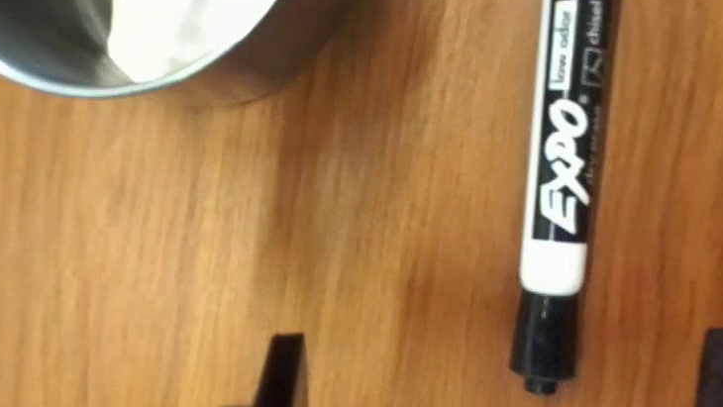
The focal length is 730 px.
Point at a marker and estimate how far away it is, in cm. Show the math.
Location: (584, 95)
Edges: (530, 155), (601, 161)
Apparent span = √((601 - 530)² + (161 - 155)²) = 71 px
True span ≈ 1.8 cm
Distance from the camera = focal length × true span / apparent span = 730 × 1.8 / 71 = 18.5 cm
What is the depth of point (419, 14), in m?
0.202
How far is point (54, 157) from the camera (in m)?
0.225
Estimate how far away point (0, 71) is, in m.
0.154
